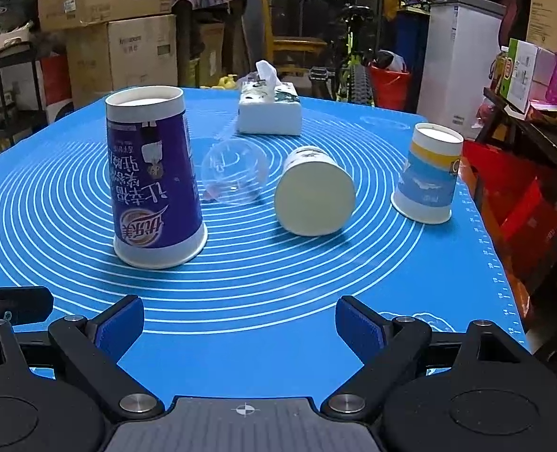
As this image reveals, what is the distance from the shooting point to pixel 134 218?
0.236m

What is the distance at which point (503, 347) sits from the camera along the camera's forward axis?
0.250 ft

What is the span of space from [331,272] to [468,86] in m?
1.400

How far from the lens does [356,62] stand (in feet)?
3.773

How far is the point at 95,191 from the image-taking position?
34.7 centimetres

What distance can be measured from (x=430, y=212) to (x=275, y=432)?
31.8 centimetres

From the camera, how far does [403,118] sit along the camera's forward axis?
0.627m

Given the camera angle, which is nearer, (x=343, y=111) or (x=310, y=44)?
(x=343, y=111)

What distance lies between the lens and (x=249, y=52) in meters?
2.122

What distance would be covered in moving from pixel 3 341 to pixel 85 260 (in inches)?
8.41

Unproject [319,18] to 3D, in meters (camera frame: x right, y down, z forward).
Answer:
(0.410, -1.871, 2.802)

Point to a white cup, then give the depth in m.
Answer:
[315, 195], 0.285 m

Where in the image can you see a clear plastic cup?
(234, 176)

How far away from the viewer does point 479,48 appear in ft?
3.755

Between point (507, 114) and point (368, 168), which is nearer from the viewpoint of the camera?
point (368, 168)

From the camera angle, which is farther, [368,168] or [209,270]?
[368,168]

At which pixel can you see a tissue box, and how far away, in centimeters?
(270,109), 47.6 centimeters

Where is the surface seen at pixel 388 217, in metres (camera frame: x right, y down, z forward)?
(0.108, -0.008, 0.337)

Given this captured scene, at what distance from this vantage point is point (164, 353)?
196 millimetres

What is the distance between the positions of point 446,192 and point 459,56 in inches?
49.80
